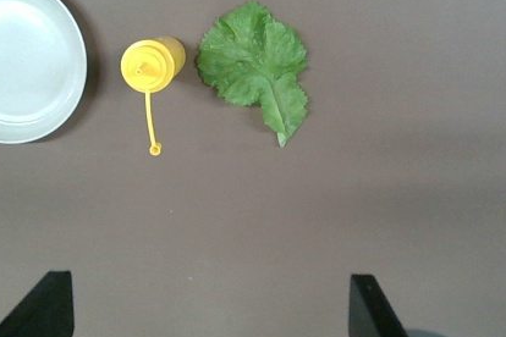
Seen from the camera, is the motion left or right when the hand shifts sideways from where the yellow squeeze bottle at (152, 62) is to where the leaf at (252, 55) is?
Right
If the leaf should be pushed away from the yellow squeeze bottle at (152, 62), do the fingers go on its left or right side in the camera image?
Left
